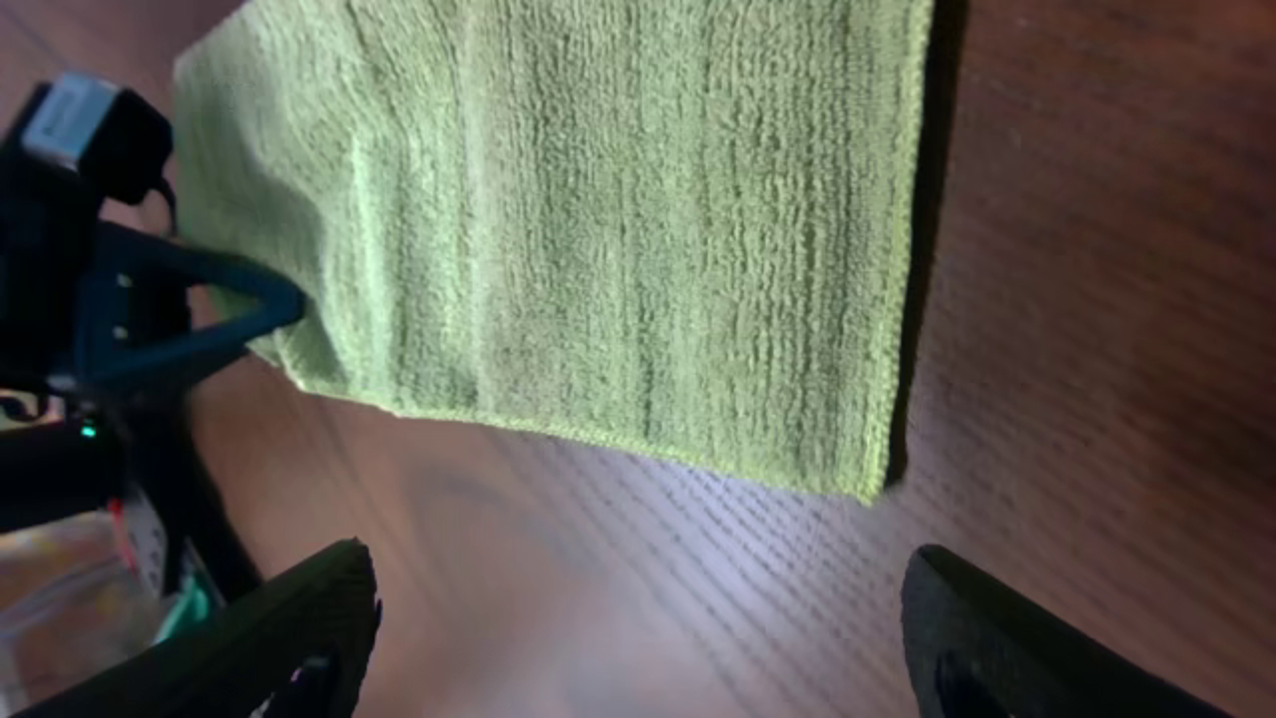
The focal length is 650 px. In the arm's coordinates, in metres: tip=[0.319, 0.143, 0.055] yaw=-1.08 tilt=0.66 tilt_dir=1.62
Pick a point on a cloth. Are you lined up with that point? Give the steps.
Cloth: pixel (569, 190)
Going straight down, the gripper lands at: (800, 471)
Error right in the image: about -0.070 m
Error up in the image: about 0.066 m
Image right, in the arm's axes = (cos(yaw), sin(yaw)) = (cos(-1.08), sin(-1.08)) = (0.471, -0.882)
Image up, in the arm's axes = (-sin(yaw), cos(yaw)) = (0.882, 0.471)
Move = error right * image right + error up * image up = -0.070 * (0.471, -0.882) + 0.066 * (0.882, 0.471) = (0.025, 0.093) m
Goal = tip + move = (0.319, 0.143) + (0.025, 0.093) = (0.344, 0.236) m
Length of the move = sqrt(0.025^2 + 0.093^2) = 0.096 m
Lined up (within 0.02 m)? 0.096 >= 0.02, so no
